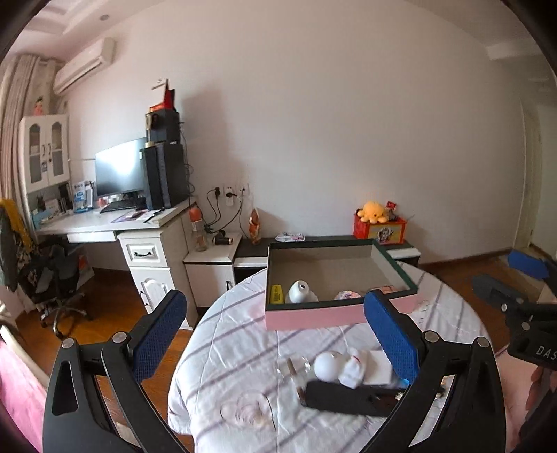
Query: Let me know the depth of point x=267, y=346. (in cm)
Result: about 29.6 cm
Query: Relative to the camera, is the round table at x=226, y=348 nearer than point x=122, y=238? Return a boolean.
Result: true
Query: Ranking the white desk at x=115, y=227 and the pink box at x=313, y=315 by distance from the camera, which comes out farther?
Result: the white desk
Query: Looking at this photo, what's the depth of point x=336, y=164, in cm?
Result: about 131.4 cm
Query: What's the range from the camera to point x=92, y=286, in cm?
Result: about 147.2 cm
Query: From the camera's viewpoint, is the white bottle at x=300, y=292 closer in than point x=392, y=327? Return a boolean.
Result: false
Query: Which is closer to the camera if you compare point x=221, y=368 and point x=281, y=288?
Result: point x=221, y=368
